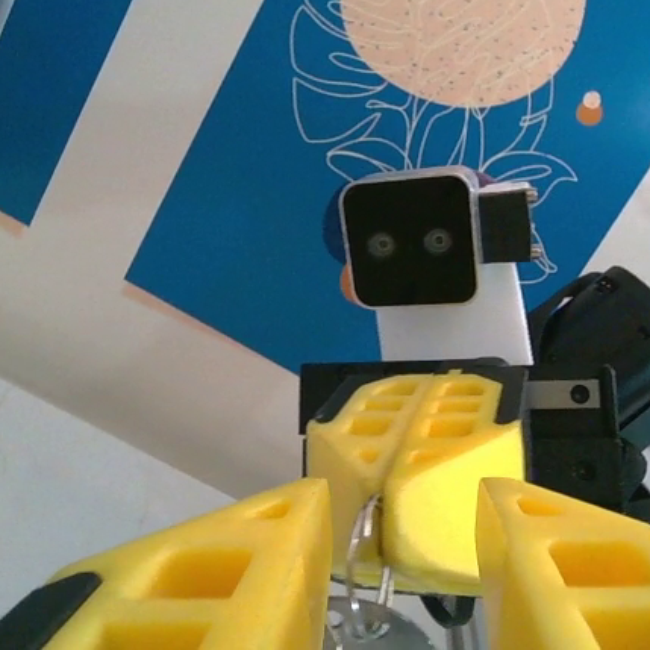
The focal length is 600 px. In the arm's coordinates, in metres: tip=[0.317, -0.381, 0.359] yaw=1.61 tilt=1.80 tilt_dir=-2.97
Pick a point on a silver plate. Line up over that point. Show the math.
Silver plate: pixel (385, 620)
Where the gripper would land: (346, 604)
Error right in the picture ≈ 0.008 m
Error up in the picture ≈ 0.001 m
Picture right, in the arm's axes = (cos(yaw), sin(yaw)) = (cos(1.61), sin(1.61)) = (-0.039, 0.999)
Picture up, in the arm's axes = (-sin(yaw), cos(yaw)) = (-0.999, -0.039)
Move = error right × picture right + error up × picture up = 0.008 × (-0.039, 0.999) + 0.001 × (-0.999, -0.039) = (-0.001, 0.008) m
Target = tip + move = (0.317, -0.381) + (-0.001, 0.008) = (0.316, -0.373) m
Length of the move = √((-0.001)² + 0.008²) = 0.008 m
Lined up before the move (within 0.02 m)? 0.008 < 0.02, so yes
